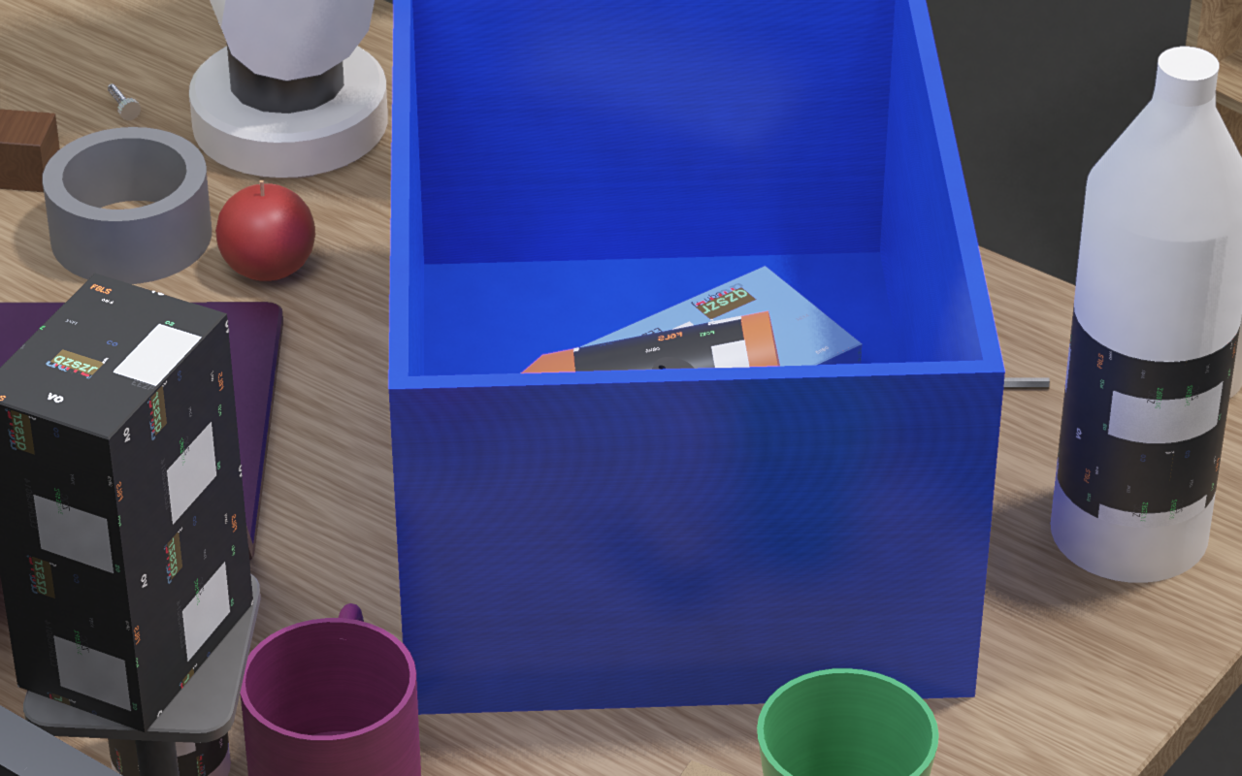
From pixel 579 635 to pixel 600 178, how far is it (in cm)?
39.2

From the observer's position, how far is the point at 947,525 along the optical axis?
170.5 cm

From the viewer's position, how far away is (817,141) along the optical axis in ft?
6.657

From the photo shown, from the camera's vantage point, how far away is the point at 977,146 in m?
3.689

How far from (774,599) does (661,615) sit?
59 mm

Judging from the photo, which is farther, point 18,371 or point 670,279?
point 670,279

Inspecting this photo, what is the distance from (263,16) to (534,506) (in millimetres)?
517

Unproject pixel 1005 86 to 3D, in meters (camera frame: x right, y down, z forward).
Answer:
(0.431, -0.337, 3.780)

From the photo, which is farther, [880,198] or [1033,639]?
[880,198]

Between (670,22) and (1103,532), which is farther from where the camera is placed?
(670,22)

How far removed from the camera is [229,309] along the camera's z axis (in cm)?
202.3

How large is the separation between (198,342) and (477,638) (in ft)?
1.137

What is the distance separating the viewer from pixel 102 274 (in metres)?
2.059

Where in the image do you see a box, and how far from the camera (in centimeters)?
(120,501), 142.0 centimeters

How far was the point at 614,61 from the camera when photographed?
1.987 metres

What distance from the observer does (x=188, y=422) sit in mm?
1457

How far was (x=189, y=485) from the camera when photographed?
147.5 centimetres

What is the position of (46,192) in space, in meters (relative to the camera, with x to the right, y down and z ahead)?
(-0.350, -0.119, 2.055)
